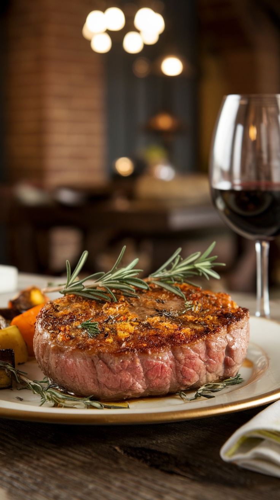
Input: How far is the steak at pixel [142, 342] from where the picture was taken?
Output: approximately 16.9 inches
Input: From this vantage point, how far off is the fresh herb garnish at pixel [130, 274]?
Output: approximately 19.8 inches
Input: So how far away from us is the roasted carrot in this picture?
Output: approximately 20.2 inches
